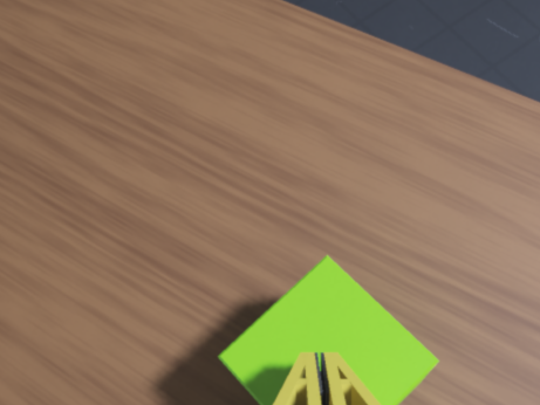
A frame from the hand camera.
To center on point 93,399, the arm must translate left.
The left/right gap between the gripper fingers and the cube measures 0.4 centimeters to the right.
Moving straight along its axis, the tool tip reaches the level of the cube after 1.9 centimeters.
